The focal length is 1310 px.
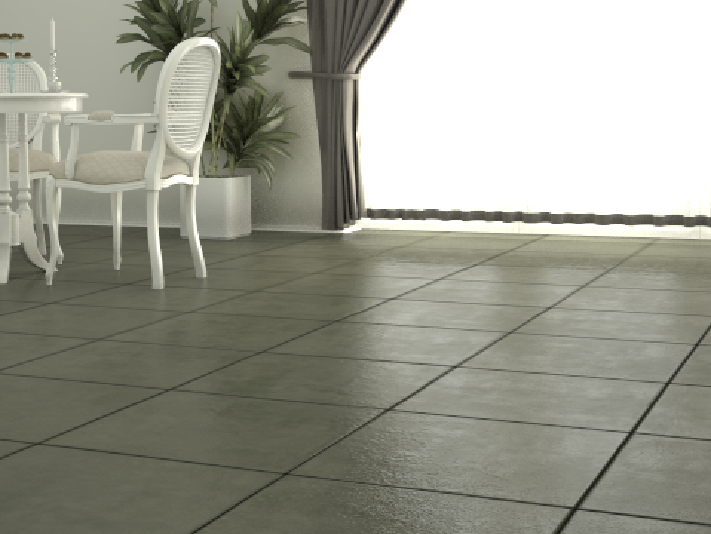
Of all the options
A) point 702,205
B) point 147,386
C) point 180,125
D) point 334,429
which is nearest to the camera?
point 334,429

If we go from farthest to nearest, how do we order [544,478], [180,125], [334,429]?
[180,125] > [334,429] > [544,478]

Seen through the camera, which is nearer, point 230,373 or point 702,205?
point 230,373

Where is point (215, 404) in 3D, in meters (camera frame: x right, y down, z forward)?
(-0.36, 0.35, 3.38)

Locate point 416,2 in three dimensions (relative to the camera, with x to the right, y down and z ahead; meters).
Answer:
(0.35, -1.52, 7.49)

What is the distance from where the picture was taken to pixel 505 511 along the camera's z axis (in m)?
2.53

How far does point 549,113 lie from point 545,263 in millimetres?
1317

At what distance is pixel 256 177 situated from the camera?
8052 millimetres

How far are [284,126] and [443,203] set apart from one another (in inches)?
44.2

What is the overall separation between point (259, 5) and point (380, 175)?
4.01 ft

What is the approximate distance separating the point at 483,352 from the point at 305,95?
4044mm

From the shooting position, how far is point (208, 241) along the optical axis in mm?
7444

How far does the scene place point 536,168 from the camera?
24.1 feet

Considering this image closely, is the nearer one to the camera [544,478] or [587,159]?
[544,478]

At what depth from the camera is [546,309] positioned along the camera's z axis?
16.2ft

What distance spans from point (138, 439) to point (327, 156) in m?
4.72

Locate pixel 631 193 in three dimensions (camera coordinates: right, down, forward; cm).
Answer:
(146, -40, 715)

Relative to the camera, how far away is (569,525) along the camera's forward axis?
8.04 ft

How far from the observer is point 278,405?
337cm

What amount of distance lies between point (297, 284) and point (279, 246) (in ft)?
4.91

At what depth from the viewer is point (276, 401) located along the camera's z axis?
3.42 metres

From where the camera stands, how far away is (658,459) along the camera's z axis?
2.90 metres

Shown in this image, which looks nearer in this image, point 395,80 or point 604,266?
point 604,266
